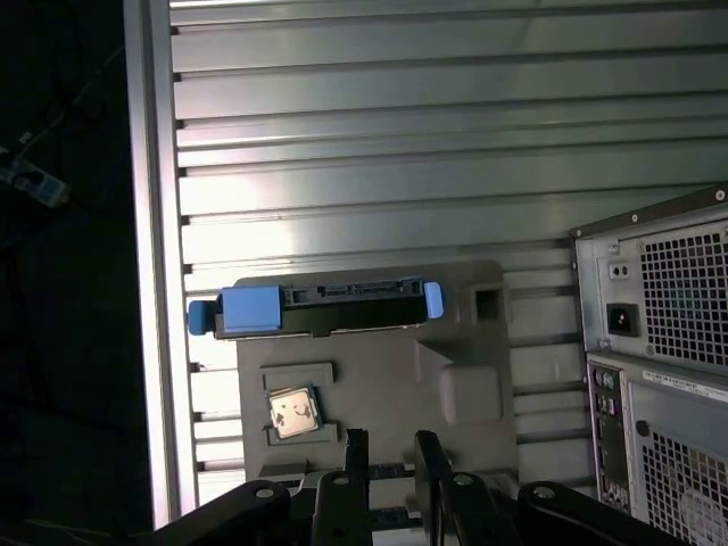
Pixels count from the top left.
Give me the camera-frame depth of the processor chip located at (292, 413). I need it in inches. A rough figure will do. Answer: Looks like 13 inches.
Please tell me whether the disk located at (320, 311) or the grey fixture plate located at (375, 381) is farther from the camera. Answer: The grey fixture plate is the farther one.
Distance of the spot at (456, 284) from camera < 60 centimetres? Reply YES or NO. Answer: YES.
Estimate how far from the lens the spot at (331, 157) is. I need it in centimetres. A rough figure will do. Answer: I'd estimate 37 centimetres.
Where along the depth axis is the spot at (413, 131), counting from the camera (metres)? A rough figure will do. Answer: About 0.37 metres from the camera.
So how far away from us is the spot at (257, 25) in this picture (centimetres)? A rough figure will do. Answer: Looks like 37 centimetres.
